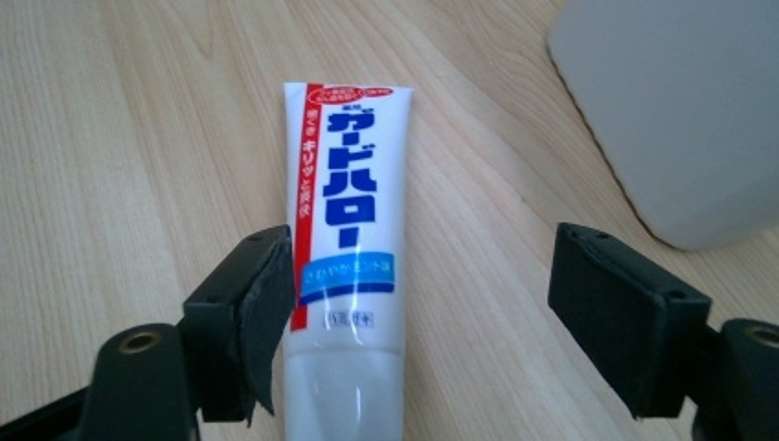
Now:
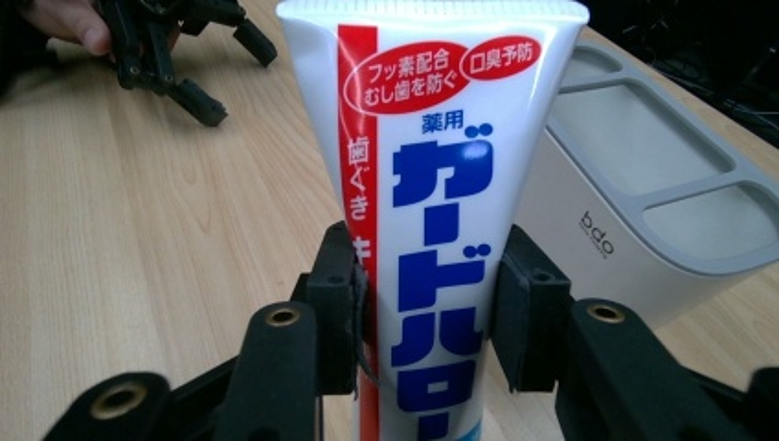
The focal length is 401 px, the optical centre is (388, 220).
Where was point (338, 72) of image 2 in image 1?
moved
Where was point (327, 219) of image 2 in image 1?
[369, 54]
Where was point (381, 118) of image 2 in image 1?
moved
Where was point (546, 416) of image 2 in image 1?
hidden
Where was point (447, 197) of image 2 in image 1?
moved
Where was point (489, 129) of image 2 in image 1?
moved
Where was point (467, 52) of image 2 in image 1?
moved
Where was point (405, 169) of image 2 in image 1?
moved
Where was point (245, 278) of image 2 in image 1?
[261, 118]
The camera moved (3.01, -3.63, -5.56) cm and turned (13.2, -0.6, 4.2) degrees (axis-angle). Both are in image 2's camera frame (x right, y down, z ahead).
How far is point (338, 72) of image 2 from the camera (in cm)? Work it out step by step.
Match in image 1: it moved, so can't triangulate
Depth ~ 6.8 cm
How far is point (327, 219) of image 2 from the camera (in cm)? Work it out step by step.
Match in image 1: (369, 54)
Lens distortion: small
With the camera's turn undone = (369, 54) rotated by (-13.2, 0.6, -4.2) degrees = (366, 156)
Shift in y = 156 - 219 = -63 px
Pixels from centre = 156 - 220 = -64 px
Depth = (focal length * move down - pixels from centre * move ahead) / shift = (401 * (-3.63) - (-64) * (-5.56)) / (-63) = (-1455.63 - 355.84) / (-63) = -1811.47 / (-63) = 28.8 cm
